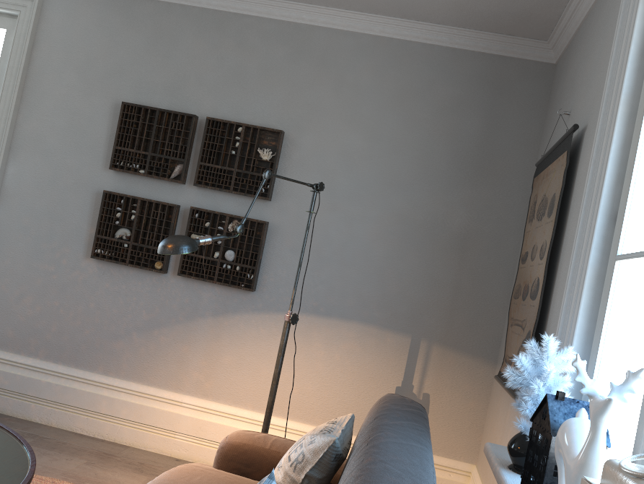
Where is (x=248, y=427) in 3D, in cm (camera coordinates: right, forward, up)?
(-42, 368, -107)

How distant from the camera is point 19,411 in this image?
3.87m

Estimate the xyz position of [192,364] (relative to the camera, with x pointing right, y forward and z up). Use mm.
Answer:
(-765, 3785, -722)

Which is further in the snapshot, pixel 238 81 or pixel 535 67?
pixel 238 81

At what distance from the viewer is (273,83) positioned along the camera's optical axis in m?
3.84

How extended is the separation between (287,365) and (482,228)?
1363 millimetres

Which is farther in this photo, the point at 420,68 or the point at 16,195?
the point at 16,195

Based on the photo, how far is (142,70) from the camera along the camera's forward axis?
396 centimetres

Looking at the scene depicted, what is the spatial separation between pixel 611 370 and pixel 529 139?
2.10 meters

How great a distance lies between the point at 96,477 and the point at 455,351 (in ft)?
6.53

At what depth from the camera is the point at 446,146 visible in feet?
12.0

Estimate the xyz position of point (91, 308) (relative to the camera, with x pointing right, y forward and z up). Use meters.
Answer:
(-1.39, 3.90, -0.40)

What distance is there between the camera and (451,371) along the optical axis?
3.57 metres

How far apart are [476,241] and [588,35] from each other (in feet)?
4.03

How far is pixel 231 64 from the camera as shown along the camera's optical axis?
388 cm

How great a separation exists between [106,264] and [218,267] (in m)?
0.72

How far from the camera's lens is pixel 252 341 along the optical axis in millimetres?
3744

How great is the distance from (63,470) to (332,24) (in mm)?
2832

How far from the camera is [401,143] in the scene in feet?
12.1

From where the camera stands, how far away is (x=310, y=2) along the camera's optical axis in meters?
3.73

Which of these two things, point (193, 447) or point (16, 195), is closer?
point (193, 447)
